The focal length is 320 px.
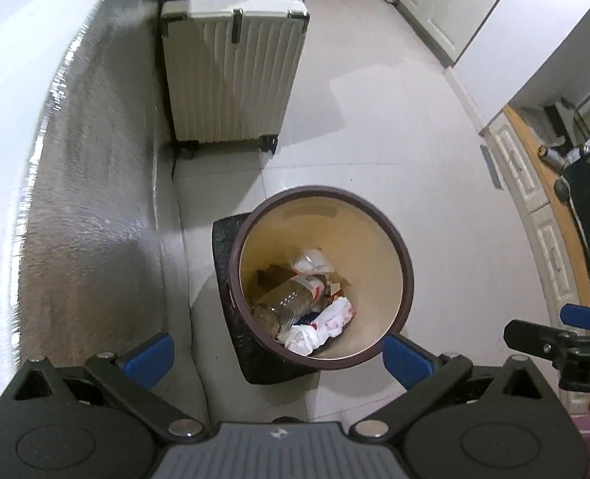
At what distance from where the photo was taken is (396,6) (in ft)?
5.942

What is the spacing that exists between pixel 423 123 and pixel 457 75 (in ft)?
1.826

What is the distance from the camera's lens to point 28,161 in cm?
12.8

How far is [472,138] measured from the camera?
136.9cm

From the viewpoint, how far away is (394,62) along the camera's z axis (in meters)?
1.471

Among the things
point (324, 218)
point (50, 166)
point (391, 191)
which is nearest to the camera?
point (50, 166)

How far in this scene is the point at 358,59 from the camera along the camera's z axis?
1408 millimetres

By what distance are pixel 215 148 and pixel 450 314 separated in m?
0.995

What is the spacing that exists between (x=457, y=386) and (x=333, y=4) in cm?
226.2

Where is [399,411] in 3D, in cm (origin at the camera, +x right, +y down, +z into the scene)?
(2.4, 3.8, 6.1)

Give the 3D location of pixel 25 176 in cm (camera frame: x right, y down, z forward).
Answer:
(-14.7, -3.9, 12.5)

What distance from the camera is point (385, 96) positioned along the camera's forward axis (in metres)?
1.326

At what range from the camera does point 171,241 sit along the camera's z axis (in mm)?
665

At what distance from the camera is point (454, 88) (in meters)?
1.494

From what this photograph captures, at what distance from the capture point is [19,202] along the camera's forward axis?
0.119m

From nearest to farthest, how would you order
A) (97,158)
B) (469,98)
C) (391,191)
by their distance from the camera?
(97,158), (391,191), (469,98)

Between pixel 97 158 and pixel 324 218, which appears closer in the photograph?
pixel 97 158

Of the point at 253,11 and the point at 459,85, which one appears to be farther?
the point at 459,85

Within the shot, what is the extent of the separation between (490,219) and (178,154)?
49.94 inches

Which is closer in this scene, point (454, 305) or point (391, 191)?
point (454, 305)

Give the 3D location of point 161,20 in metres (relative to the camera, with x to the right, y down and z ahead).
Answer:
(-0.283, -0.494, 0.530)

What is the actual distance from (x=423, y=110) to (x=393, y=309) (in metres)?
1.279

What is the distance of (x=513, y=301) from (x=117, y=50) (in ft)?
4.728
